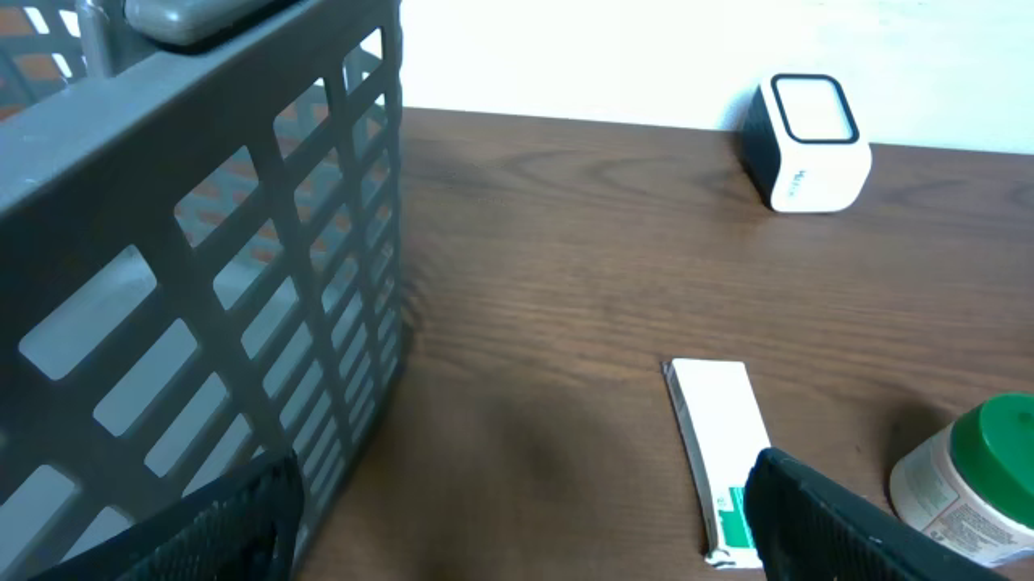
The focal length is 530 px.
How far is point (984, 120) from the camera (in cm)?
57.2
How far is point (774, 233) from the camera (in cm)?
47.8
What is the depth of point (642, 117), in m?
0.588
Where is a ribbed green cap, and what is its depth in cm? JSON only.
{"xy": [992, 433], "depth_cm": 25.6}
